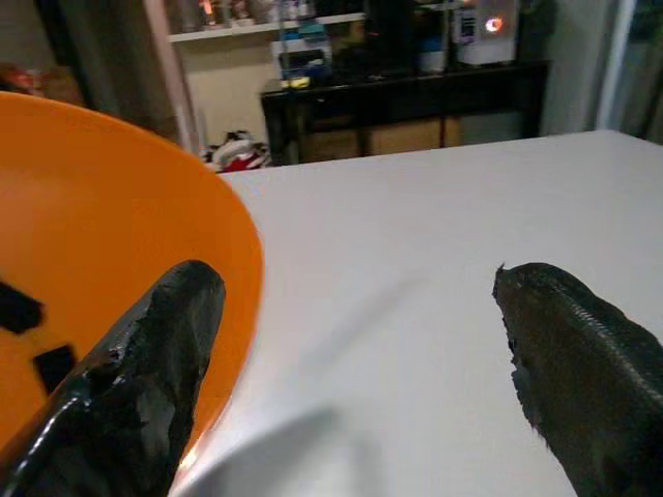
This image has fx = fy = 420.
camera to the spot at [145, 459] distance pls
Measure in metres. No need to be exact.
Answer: 0.07
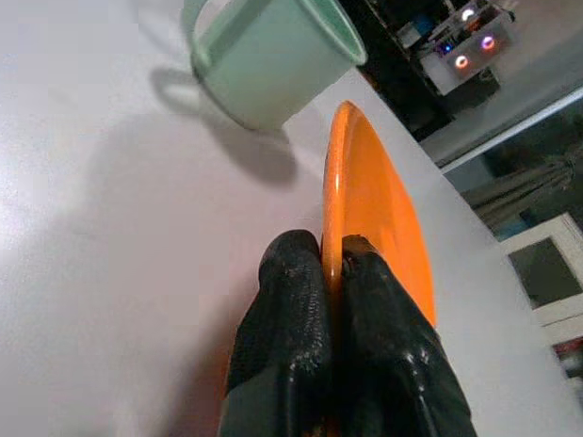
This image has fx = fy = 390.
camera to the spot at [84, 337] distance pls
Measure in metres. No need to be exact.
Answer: 0.12
